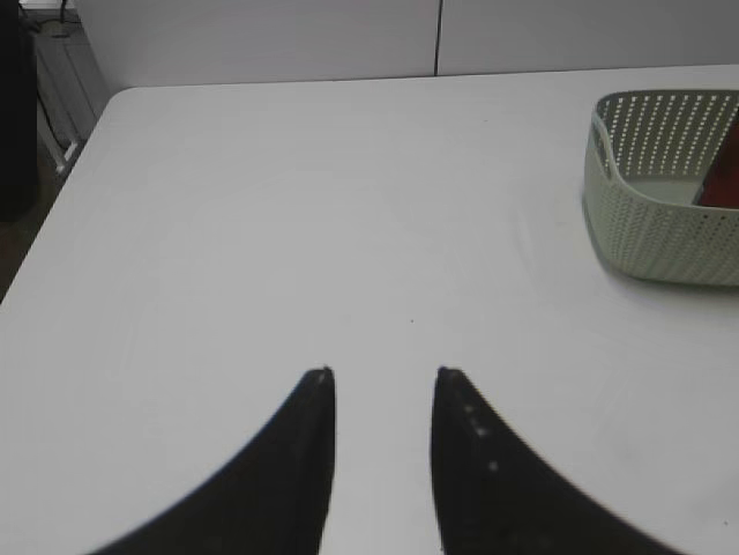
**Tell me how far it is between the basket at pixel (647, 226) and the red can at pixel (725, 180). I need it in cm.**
8.1 centimeters

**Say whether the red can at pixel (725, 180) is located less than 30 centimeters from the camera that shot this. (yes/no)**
no

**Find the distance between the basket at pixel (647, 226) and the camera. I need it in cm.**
38.9 centimeters

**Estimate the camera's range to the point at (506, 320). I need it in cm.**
41.4 centimeters

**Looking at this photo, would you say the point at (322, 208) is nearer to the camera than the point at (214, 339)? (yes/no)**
no

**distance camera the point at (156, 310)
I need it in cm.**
42.3 centimeters

